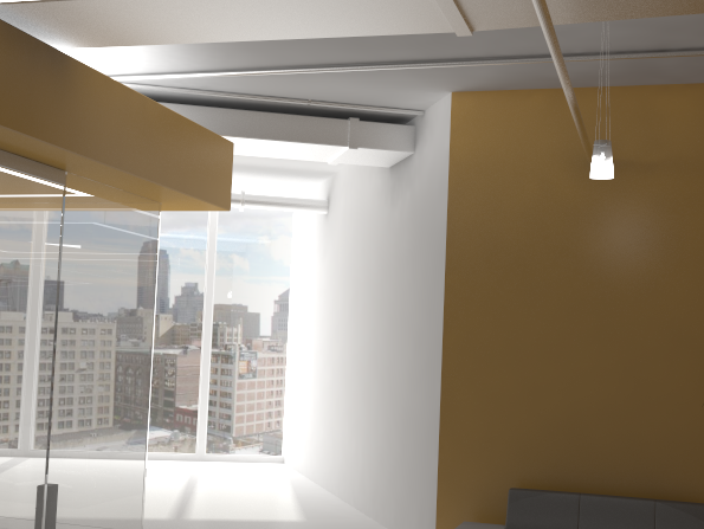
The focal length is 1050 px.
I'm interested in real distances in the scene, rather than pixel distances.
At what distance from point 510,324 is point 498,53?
2.56 metres

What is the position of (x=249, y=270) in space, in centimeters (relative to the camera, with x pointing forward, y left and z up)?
(1788, 176, -10)

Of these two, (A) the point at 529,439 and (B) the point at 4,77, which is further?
(A) the point at 529,439

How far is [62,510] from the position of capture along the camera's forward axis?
8.54 metres

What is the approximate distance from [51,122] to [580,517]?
5.54 metres

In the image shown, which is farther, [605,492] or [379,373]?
[379,373]

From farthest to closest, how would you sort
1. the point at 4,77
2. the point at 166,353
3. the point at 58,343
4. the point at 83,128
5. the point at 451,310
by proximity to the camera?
1. the point at 166,353
2. the point at 451,310
3. the point at 58,343
4. the point at 83,128
5. the point at 4,77

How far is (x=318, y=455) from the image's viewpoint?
15.1 metres

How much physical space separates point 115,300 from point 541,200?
4.08 m

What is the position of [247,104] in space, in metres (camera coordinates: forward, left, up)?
(11.19, 1.11, 1.71)

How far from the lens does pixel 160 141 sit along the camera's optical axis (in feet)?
29.7

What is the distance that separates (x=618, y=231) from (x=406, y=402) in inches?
115

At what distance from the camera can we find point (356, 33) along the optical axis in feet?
23.0

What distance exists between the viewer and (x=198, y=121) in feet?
35.7

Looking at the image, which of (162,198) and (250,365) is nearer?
(162,198)

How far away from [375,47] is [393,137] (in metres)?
2.49

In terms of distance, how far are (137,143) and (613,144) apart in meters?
4.38

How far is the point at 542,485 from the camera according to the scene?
976 centimetres

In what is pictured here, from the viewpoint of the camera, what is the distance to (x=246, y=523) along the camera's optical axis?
11394mm

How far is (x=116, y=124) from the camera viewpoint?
27.3 ft

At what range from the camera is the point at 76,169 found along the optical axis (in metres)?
8.44

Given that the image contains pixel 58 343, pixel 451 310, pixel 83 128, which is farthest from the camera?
pixel 451 310

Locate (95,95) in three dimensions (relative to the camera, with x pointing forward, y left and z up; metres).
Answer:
(8.00, 1.97, 1.30)
